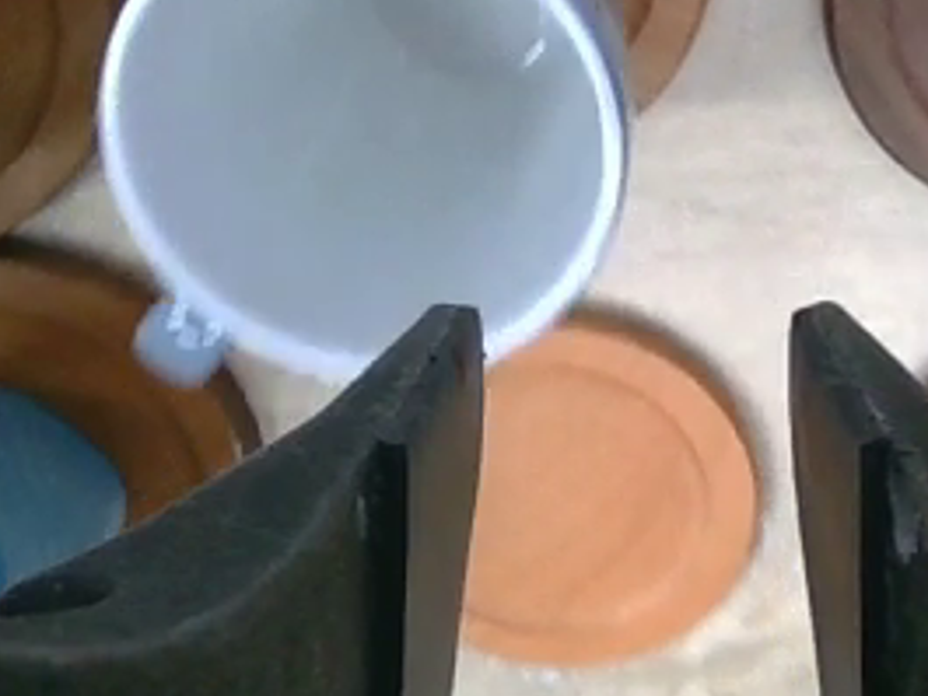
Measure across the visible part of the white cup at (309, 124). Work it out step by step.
Physical span: about 7.0 cm
Edge pixels: (102, 153), (626, 82)
Apparent span = sqrt((626 - 102)^2 + (153 - 82)^2) = 529 px
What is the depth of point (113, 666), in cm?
4.7
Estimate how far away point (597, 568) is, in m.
0.307
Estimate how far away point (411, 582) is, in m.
0.102
